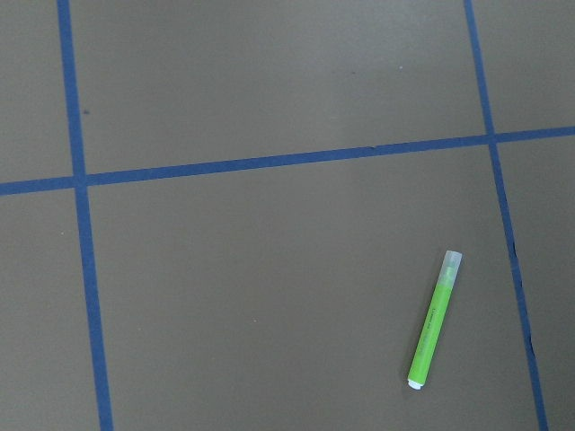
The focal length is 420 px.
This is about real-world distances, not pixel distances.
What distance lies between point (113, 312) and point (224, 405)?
0.12 meters

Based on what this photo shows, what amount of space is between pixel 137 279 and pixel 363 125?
0.842ft

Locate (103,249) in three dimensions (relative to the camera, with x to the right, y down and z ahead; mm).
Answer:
(-156, 27, 355)

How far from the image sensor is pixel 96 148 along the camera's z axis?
36.1 cm

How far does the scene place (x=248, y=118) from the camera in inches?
15.39

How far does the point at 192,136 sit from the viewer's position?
0.38m

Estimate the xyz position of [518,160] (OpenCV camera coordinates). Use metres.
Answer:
(0.248, -0.061, 0.446)

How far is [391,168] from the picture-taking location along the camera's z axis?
41.5 centimetres

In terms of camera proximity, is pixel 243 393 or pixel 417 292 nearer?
pixel 243 393

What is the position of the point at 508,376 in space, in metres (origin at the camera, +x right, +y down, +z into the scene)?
(0.223, 0.161, 0.419)

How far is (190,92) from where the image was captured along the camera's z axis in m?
0.38

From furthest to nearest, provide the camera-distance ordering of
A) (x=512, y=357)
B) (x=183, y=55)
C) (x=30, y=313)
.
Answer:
(x=512, y=357) > (x=183, y=55) > (x=30, y=313)

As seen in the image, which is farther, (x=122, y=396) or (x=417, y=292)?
(x=417, y=292)

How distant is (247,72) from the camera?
1.296 feet

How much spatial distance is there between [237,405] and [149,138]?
248 mm

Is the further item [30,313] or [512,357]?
[512,357]

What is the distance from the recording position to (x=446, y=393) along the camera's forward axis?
40.5cm

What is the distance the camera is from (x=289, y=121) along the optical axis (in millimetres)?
399

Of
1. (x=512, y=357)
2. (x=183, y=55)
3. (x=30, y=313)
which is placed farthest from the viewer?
(x=512, y=357)

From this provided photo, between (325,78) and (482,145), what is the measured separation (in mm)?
180

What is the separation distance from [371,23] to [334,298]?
11.01 inches

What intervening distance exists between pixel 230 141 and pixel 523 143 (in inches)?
12.37

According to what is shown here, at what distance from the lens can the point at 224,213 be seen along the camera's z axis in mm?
378
